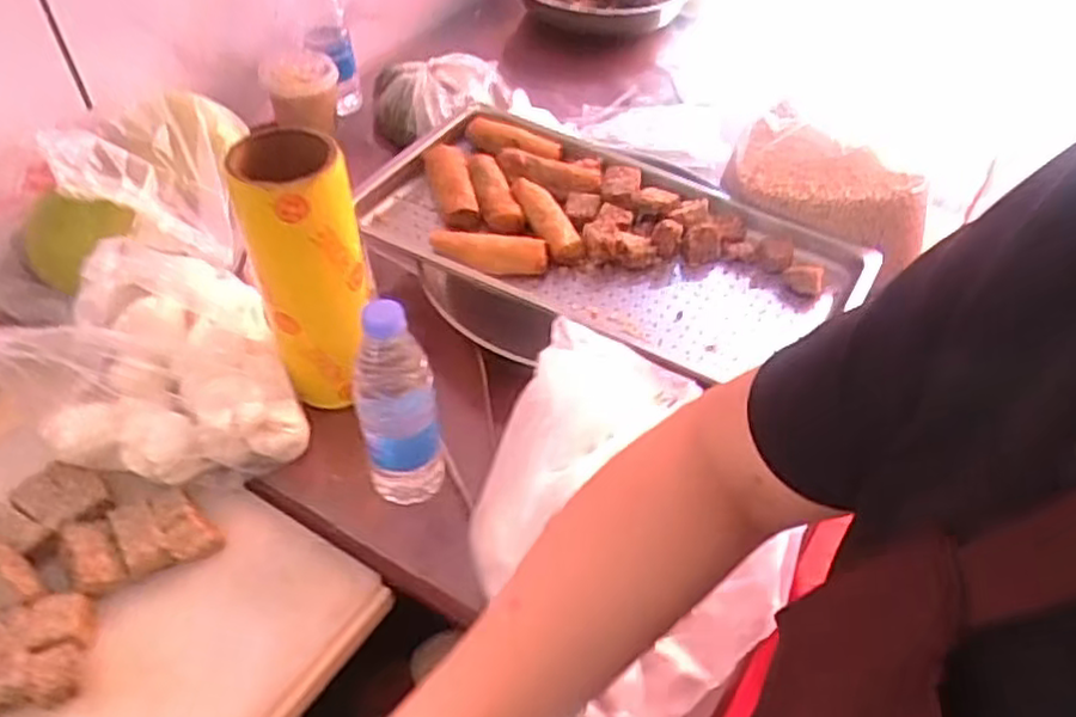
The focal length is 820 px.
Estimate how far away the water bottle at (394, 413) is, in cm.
69.4
